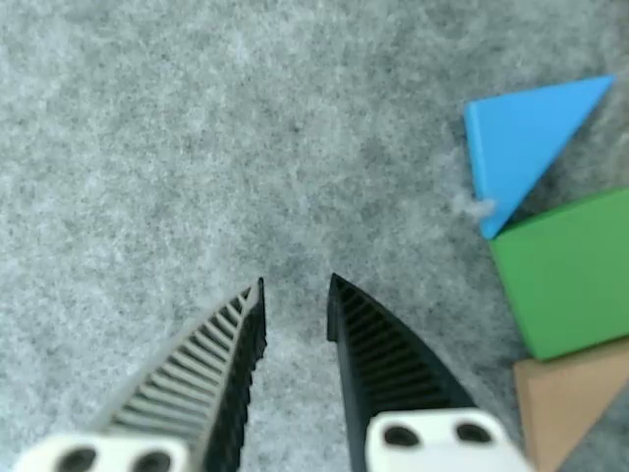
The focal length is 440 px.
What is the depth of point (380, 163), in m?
0.121
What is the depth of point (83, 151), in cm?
12.7
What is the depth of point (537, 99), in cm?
10.5
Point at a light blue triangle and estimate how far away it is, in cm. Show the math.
Pixel: (516, 147)
Edge pixels: (478, 100), (553, 160)
Size in pixels = sqrt((553 - 478)^2 + (160 - 100)^2) = 96 px
Actual size: about 2.3 cm
Distance from the camera = focal length * actual size / size in pixels = 440 * 2.3 / 96 = 10.5 cm
